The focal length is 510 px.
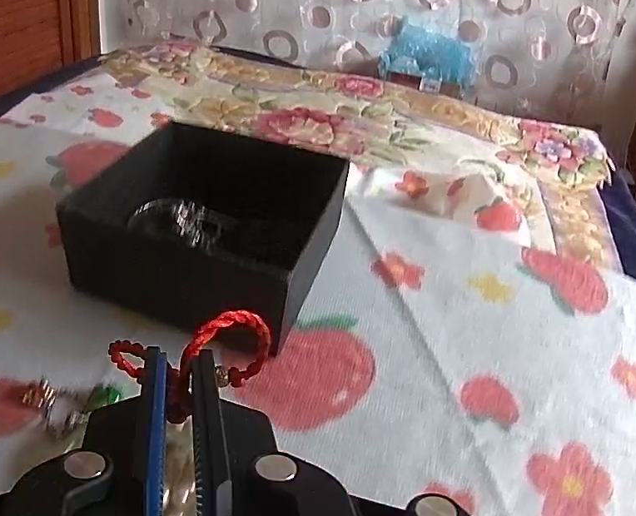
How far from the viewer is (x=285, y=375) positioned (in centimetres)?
25.0

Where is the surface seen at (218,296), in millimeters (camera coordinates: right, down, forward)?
(-46, 18, 237)

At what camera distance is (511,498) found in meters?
0.210

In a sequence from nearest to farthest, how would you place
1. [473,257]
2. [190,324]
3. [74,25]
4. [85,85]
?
[190,324]
[473,257]
[85,85]
[74,25]

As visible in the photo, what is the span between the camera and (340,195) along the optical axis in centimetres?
31.0

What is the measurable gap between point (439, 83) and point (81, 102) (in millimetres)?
1320

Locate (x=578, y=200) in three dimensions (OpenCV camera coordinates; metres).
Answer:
(0.619, -0.121, 1.086)

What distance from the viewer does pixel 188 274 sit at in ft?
0.765

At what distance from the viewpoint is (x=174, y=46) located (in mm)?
1413

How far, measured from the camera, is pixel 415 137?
47.01 inches

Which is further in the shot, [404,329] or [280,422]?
[404,329]

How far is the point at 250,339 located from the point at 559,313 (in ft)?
0.695

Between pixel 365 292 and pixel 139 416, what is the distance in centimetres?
22.7

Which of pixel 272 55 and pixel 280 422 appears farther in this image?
pixel 272 55

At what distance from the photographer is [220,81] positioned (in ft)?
4.309

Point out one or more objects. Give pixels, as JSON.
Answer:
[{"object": "red braided cord bracelet", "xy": [224, 336]}]

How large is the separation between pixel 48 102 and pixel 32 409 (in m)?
0.947

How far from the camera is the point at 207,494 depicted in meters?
0.078
